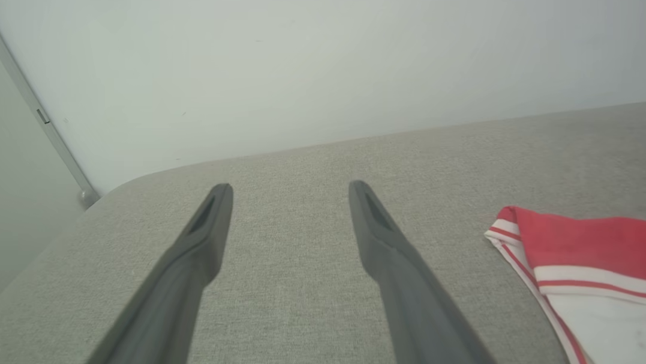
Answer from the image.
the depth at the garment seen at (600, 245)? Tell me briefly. It's roughly 212 mm from the lens.
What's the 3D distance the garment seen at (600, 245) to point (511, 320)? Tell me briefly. 86 mm
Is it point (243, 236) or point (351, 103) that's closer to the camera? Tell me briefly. point (243, 236)
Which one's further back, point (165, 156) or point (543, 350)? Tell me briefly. It's point (165, 156).
